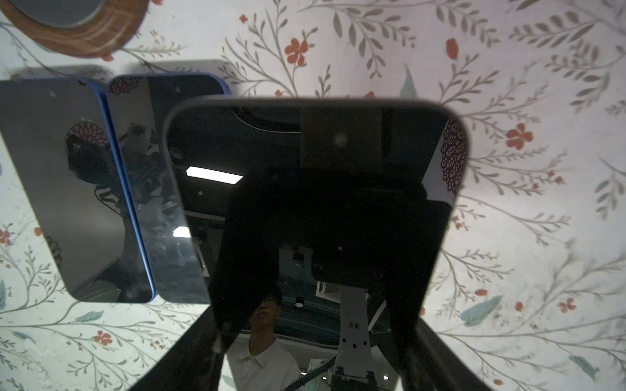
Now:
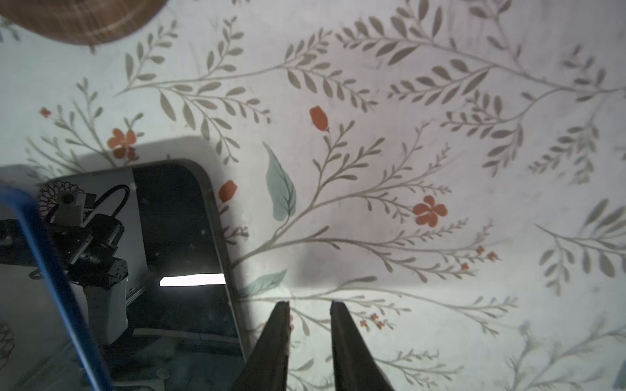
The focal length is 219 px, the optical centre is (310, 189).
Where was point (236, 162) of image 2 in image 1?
[380, 77]
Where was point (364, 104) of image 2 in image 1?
[489, 41]
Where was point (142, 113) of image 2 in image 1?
[317, 28]
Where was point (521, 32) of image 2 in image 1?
out of view
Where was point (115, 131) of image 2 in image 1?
[293, 40]
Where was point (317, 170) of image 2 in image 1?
[440, 91]
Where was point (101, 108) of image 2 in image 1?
[286, 19]
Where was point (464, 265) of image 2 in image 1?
[535, 184]
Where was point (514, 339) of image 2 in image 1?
[559, 250]
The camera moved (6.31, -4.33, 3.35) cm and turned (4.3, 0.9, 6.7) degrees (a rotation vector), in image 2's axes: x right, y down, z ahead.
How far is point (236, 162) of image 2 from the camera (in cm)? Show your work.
Match in image 1: (380, 77)
Lens distortion: small
Corrected for the turn = (380, 77) rotated by (-4.3, -0.9, -6.7) degrees = (362, 91)
Disparity in x = 362 - 236 = 126 px
Pixels from centre = 362 - 310 = 52 px
Depth = (focal length × move right - pixels from centre × move ahead) / disparity = (219 × 6.31 - 52 × 3.35) / 126 = (1381.89 - 174.2) / 126 = 1207.69 / 126 = 9.6 cm
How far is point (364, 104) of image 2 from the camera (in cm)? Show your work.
Match in image 1: (489, 41)
Lens distortion: small, but non-square pixels can throw off triangulation
Estimated depth ≈ 9.1 cm
